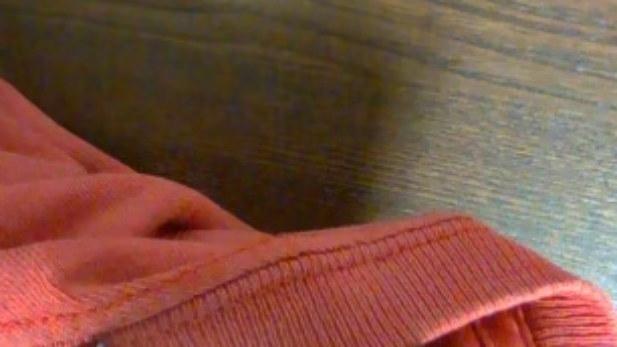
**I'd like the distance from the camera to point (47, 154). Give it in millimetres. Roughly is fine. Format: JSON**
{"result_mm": 141}

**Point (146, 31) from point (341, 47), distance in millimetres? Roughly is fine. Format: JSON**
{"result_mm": 49}

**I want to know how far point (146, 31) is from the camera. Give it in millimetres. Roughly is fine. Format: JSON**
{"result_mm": 160}

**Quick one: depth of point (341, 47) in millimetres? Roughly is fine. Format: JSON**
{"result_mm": 157}

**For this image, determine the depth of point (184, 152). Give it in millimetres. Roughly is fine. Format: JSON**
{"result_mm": 166}

